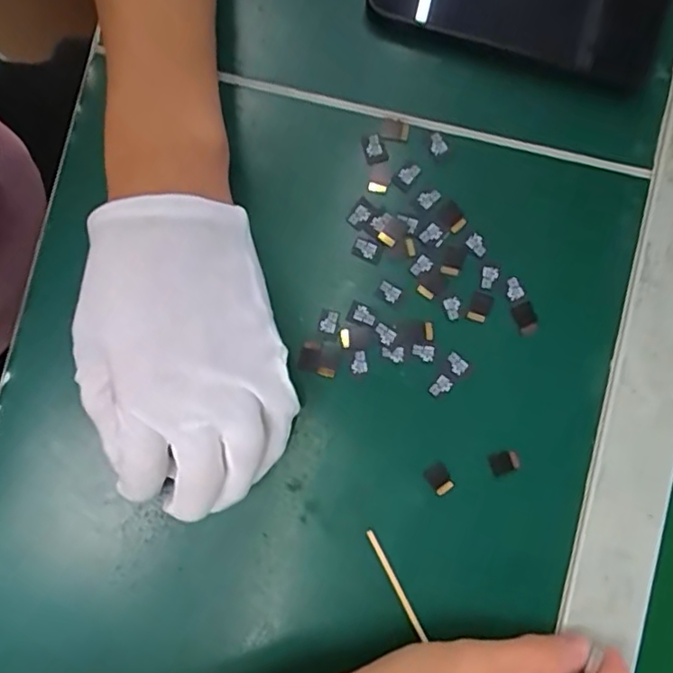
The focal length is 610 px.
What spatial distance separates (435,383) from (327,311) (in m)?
0.07

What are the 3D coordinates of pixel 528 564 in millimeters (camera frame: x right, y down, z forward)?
(95, 112, 302)

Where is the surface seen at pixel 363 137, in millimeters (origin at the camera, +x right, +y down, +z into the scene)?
(14, -106, 325)

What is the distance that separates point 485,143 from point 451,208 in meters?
0.04

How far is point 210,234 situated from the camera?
0.907 feet

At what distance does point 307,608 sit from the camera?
301 mm

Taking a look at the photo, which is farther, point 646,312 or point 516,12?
point 516,12

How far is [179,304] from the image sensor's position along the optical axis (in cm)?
25.4

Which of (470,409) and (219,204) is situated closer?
(219,204)

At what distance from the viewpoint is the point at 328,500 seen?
12.15 inches

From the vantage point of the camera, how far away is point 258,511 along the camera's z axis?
1.007ft

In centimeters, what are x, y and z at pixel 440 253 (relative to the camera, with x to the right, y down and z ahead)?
(5.4, -4.3, 31.8)

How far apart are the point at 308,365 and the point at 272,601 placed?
0.385ft

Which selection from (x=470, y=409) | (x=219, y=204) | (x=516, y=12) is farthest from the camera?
(x=516, y=12)

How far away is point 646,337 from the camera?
0.31m

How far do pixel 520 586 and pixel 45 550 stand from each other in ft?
0.79

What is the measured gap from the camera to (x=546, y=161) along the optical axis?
325mm

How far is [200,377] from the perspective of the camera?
25.4 centimetres

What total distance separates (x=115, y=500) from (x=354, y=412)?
0.13 meters

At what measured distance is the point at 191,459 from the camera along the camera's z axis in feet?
0.86

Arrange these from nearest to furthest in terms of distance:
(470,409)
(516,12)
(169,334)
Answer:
(169,334) < (470,409) < (516,12)

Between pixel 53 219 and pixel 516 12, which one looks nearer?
pixel 53 219

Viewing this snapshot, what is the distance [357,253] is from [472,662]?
0.20m
